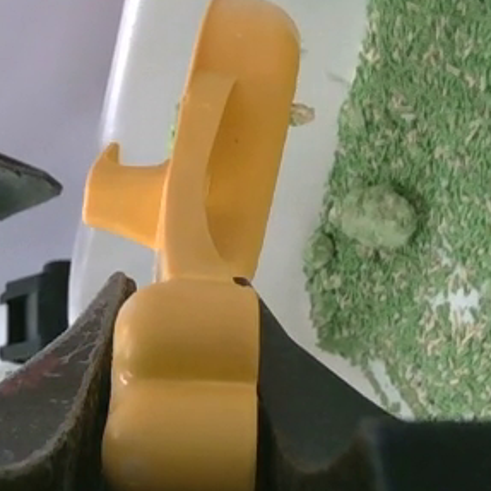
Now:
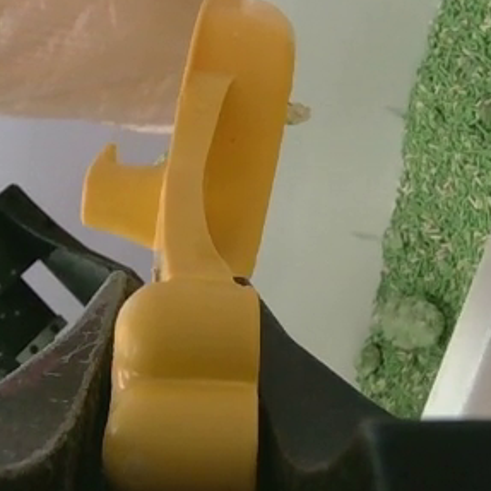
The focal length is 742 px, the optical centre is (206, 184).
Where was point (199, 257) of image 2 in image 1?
moved
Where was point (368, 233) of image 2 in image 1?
[321, 107]
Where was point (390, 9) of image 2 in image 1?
out of view
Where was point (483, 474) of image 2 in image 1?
on the gripper
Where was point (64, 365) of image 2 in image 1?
on the gripper
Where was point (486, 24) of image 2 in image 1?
out of view
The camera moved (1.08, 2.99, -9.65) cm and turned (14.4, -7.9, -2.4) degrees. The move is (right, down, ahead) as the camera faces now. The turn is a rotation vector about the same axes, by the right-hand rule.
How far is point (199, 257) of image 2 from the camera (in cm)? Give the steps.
In image 1: it moved, so can't triangulate
Estimated depth ≈ 13.7 cm
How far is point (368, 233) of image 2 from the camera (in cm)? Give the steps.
In image 1: (321, 107)
Lens distortion: small
With the camera's turn undone = (321, 107) rotated by (-14.4, 7.9, 2.4) degrees = (430, 303)
Disparity in y = 303 - 233 = 70 px
Pixels from centre = 303 - 184 = 119 px
Depth = (focal length * move down - pixels from centre * move ahead) / disparity = (742 * 2.99 - 119 * (-9.65)) / 70 = (2218.58 - (-1148.35)) / 70 = 3366.93 / 70 = 48.1 cm
